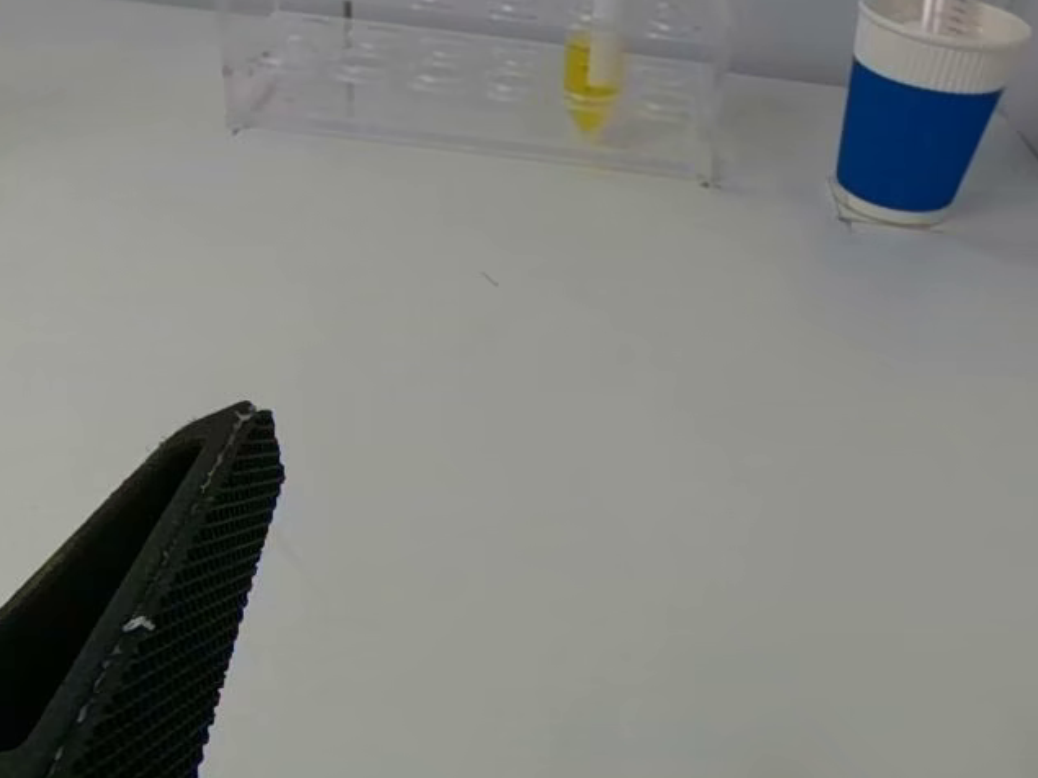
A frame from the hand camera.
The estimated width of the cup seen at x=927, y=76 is 63 millimetres.
